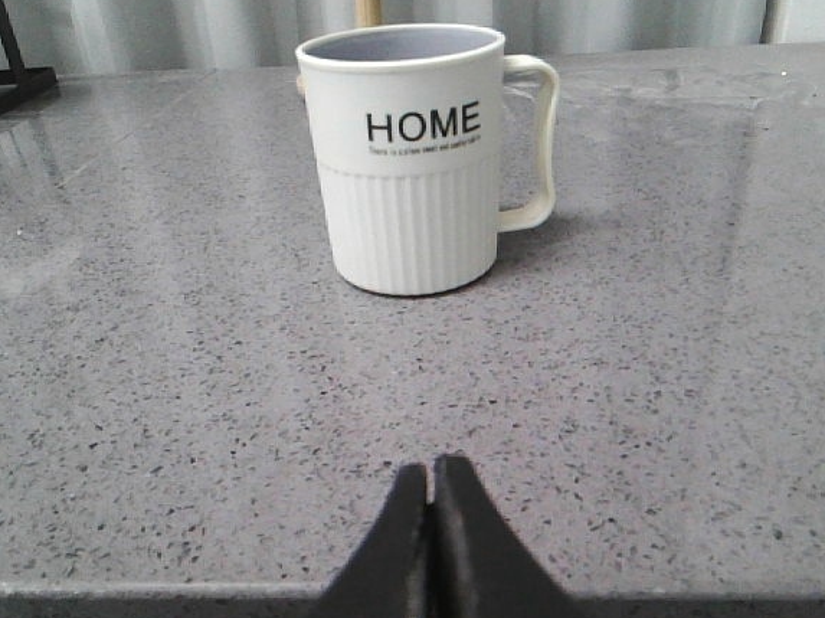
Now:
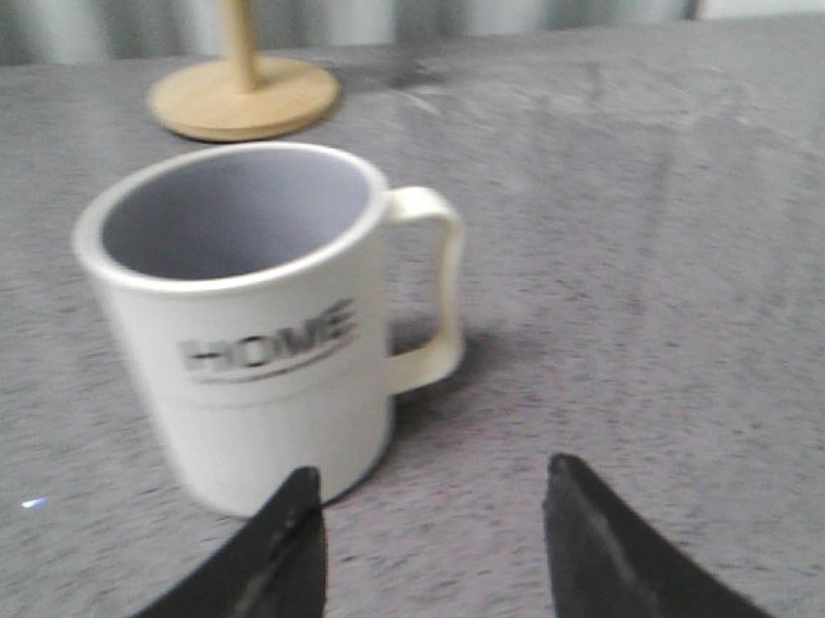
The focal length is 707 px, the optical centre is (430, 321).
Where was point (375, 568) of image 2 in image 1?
[483, 325]
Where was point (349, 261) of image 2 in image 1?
[483, 67]
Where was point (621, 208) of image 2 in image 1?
[692, 150]
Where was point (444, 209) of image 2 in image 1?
[549, 67]
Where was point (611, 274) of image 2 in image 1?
[681, 185]
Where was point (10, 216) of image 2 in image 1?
[186, 149]
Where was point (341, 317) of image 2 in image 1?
[473, 115]
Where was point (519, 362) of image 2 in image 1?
[600, 230]
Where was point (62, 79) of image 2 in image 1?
[218, 78]
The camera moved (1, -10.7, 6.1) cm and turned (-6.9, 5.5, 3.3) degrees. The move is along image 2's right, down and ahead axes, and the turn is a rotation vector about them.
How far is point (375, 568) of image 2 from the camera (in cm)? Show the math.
In image 1: (483, 325)
Lens distortion: small
With the camera's turn undone = (483, 325) rotated by (6.9, -5.5, -3.3) degrees = (413, 238)
Disparity in y = 238 - 568 = -330 px
Pixels from centre = 238 - 321 = -83 px
Depth = (focal length * move down - pixels from centre * move ahead) / disparity = (707 * (-10.7) - (-83) * 6.1) / (-330) = (-7564.9 - (-506.3)) / (-330) = -7058.6 / (-330) = 21.4 cm
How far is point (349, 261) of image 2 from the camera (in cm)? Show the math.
In image 1: (483, 67)
Lens distortion: small
With the camera's turn undone = (483, 67) rotated by (6.9, -5.5, -3.3) degrees = (398, -34)
Disparity in y = -34 - 261 = -295 px
Pixels from centre = -34 - 321 = -355 px
Depth = (focal length * move down - pixels from centre * move ahead) / disparity = (707 * (-10.7) - (-355) * 6.1) / (-295) = (-7564.9 - (-2165.5)) / (-295) = -5399.4 / (-295) = 18.3 cm
